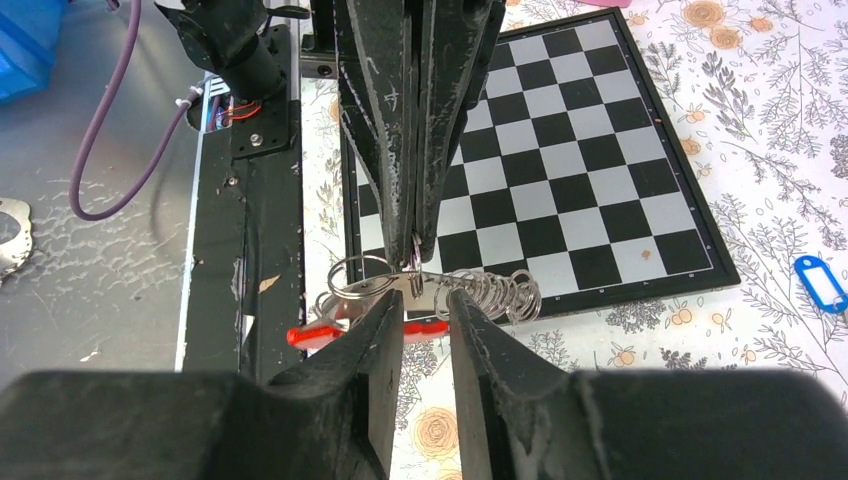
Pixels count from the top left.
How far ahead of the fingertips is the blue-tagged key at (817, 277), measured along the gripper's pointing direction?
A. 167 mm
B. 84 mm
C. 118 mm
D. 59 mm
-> C
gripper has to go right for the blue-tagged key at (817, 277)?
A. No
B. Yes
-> B
